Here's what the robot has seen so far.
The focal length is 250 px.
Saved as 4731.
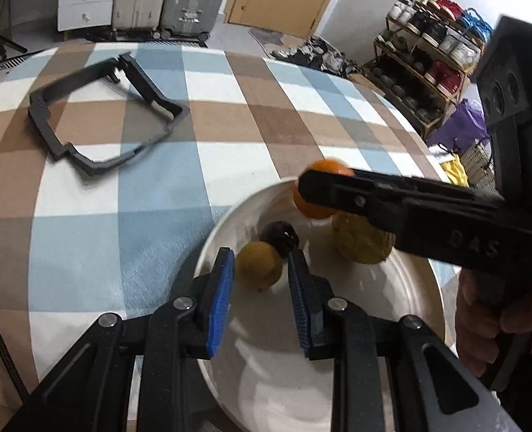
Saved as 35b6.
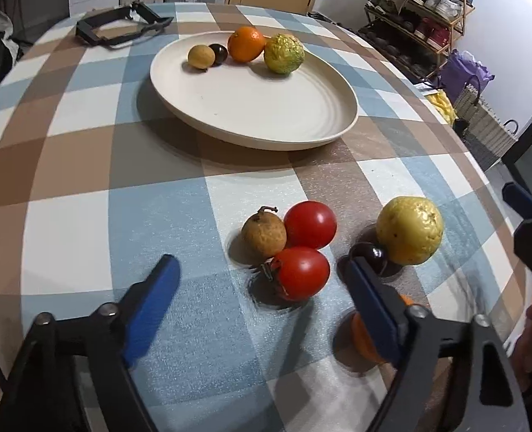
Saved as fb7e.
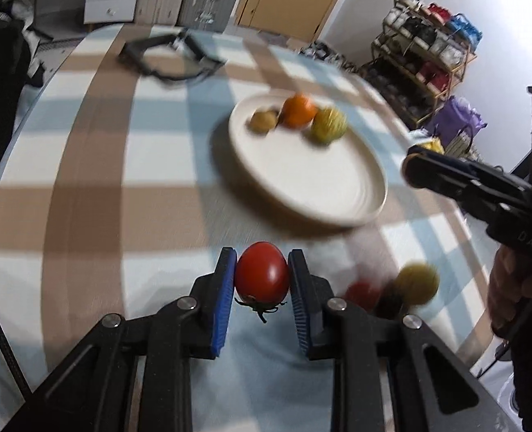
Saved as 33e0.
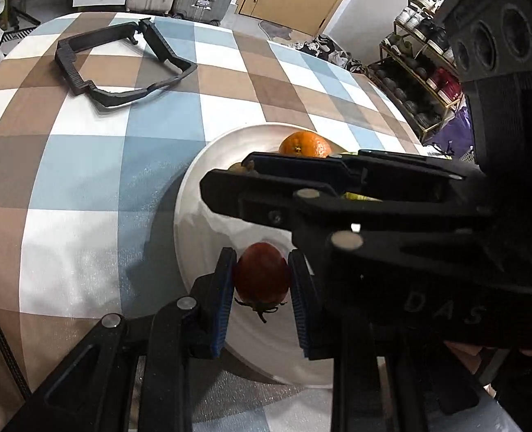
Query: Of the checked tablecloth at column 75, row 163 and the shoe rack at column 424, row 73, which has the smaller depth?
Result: the checked tablecloth
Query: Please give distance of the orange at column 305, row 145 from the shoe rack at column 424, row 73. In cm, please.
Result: 155.6 cm
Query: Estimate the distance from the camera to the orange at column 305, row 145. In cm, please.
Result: 17.7 cm
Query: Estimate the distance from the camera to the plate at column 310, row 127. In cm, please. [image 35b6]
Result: 21.1 cm
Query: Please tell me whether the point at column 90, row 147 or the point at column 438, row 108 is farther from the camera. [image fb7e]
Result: the point at column 438, row 108
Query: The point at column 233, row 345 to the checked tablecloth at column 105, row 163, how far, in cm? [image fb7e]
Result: 18.1 cm
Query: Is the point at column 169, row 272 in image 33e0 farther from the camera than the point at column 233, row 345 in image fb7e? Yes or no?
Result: no
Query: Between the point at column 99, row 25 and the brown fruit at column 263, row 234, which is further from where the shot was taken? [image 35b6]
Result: the point at column 99, row 25
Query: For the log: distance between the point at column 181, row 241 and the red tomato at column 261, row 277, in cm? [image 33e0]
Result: 4.3 cm
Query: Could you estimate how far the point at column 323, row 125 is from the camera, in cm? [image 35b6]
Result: 21.4 cm
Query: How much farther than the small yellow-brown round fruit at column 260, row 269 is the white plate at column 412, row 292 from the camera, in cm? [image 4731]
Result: 5.2 cm
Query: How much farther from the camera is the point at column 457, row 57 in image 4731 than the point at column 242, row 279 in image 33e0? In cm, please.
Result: 74.0 cm
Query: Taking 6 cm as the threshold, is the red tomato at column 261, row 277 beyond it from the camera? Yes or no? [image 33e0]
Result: yes
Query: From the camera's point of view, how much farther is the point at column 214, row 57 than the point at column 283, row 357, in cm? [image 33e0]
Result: 13.8 cm
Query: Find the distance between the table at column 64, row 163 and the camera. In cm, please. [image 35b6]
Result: 13.6 cm
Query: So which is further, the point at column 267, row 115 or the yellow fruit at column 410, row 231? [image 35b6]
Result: the point at column 267, row 115
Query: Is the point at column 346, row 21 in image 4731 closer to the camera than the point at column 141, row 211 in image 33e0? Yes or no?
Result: no
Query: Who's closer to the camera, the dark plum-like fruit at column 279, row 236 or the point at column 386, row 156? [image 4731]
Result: the dark plum-like fruit at column 279, row 236
